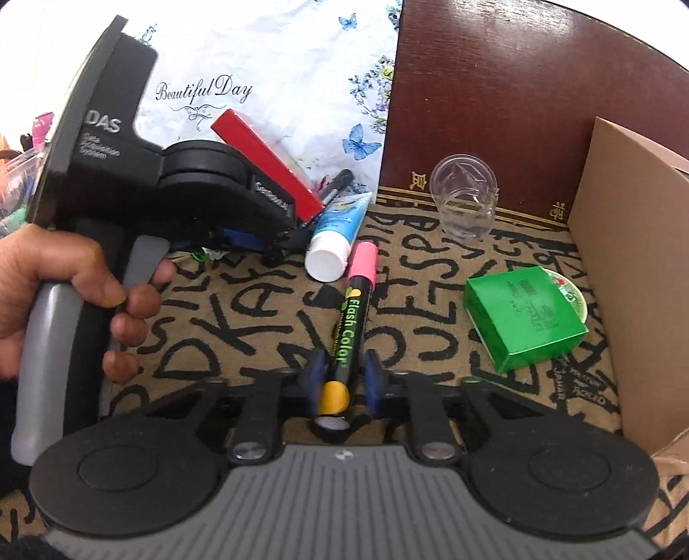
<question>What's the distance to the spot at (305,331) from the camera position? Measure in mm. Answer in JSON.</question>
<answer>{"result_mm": 184}</answer>
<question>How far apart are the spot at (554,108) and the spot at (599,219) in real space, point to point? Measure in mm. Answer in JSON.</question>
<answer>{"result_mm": 114}</answer>
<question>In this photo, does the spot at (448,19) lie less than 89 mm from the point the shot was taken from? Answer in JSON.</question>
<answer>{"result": false}</answer>
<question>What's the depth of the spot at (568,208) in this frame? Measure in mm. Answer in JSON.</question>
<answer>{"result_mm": 267}</answer>
